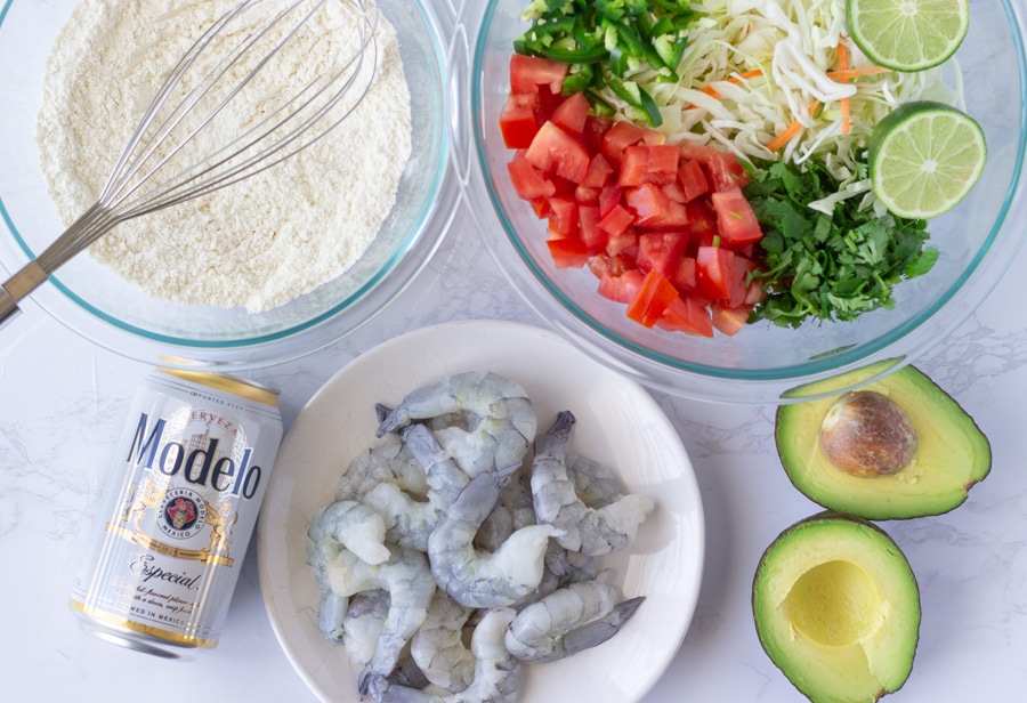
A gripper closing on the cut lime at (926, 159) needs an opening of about 4.9 cm.
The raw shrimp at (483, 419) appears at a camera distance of 57.9 cm.
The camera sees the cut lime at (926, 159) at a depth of 50.8 cm.
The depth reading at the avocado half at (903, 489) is 56.0 cm.
